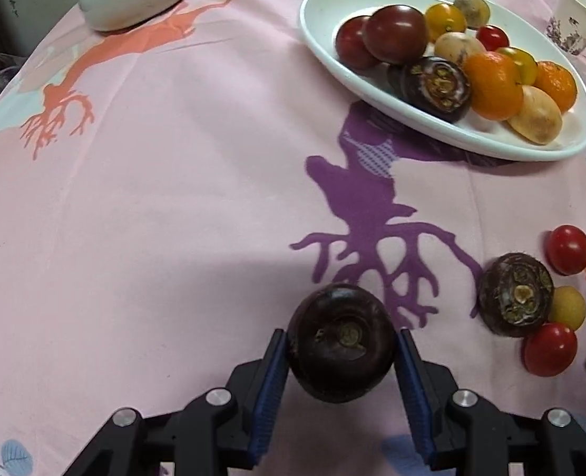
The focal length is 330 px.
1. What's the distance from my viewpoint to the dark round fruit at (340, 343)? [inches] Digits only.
4.2
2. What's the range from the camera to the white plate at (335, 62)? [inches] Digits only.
6.6
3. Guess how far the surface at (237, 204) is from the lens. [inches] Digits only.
6.7
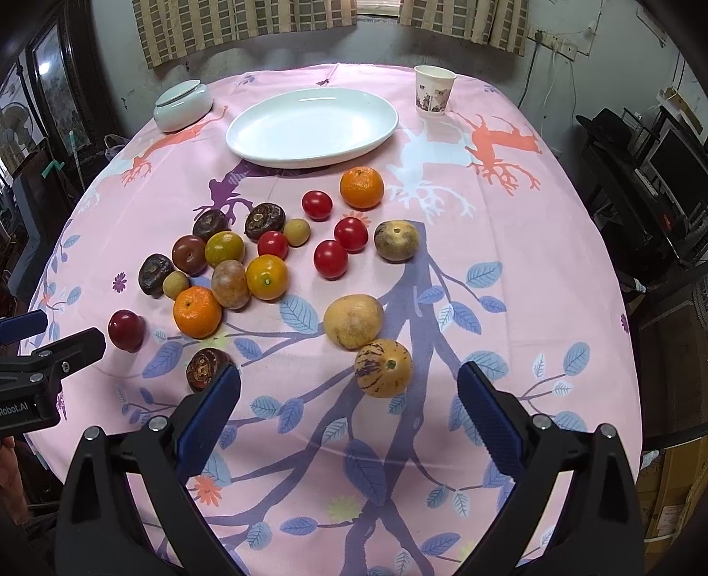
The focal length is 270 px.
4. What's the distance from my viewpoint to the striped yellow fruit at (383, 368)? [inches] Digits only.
6.9
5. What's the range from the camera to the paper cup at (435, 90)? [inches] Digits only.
13.5
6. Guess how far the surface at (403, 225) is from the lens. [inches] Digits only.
9.5
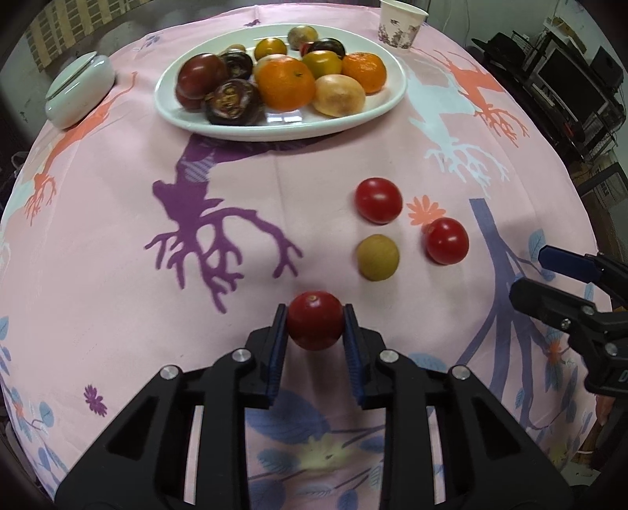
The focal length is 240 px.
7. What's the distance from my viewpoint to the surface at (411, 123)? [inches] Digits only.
7.8
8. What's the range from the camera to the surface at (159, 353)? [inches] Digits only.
4.7
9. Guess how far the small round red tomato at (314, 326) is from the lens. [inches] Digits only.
4.1
